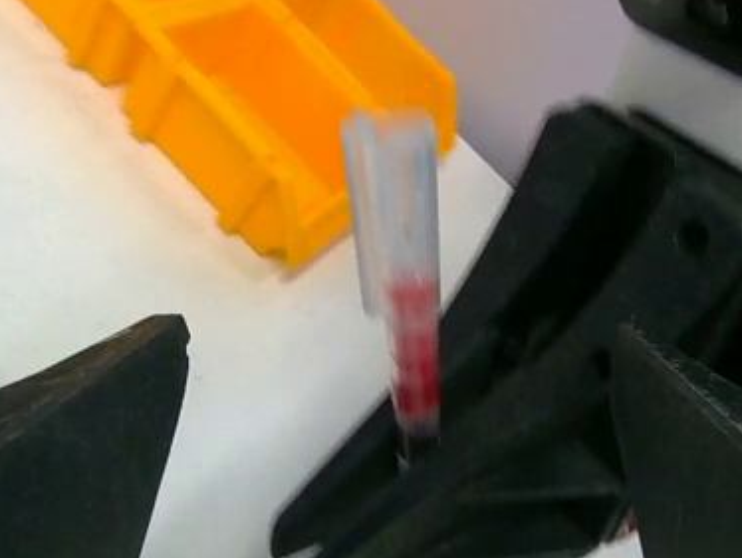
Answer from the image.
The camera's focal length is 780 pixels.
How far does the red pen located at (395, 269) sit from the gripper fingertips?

0.021 m

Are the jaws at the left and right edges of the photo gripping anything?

No, the jaws at the edges don't appear to be closed on anything.

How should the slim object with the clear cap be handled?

Grip it gently around its barrel.

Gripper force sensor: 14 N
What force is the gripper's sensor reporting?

14 N

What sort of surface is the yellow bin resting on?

A plain white tabletop.

